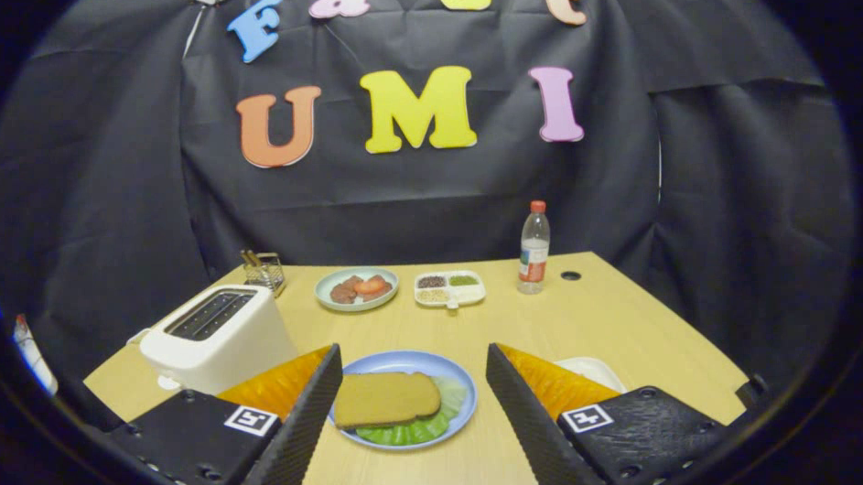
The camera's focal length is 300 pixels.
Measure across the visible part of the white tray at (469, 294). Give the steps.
True size ≈ 16.3 cm
Edge pixels: (413, 290), (483, 285)
Size in the image = √((483 - 413)² + (290 - 285)²) = 70 px
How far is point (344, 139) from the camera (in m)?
0.897
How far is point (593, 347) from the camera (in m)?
0.397
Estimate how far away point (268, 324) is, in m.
0.324
